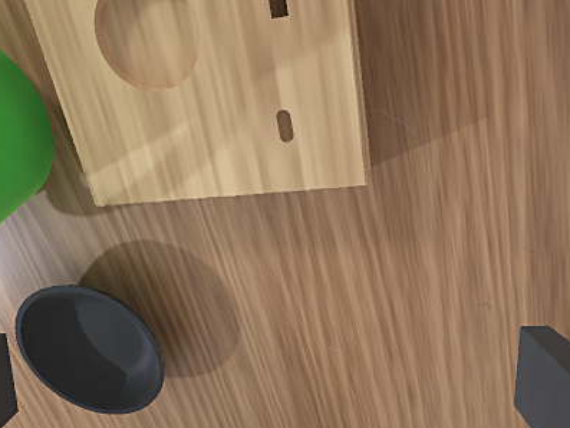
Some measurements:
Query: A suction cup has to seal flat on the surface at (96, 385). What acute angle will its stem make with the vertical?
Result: 45 deg
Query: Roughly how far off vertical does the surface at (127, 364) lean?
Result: 86 deg
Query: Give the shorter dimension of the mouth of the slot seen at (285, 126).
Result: 0.005 meters
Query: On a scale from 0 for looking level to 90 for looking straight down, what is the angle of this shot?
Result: 63 deg
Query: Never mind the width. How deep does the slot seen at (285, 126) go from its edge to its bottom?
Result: 0.004 meters
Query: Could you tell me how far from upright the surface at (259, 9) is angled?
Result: 90 deg
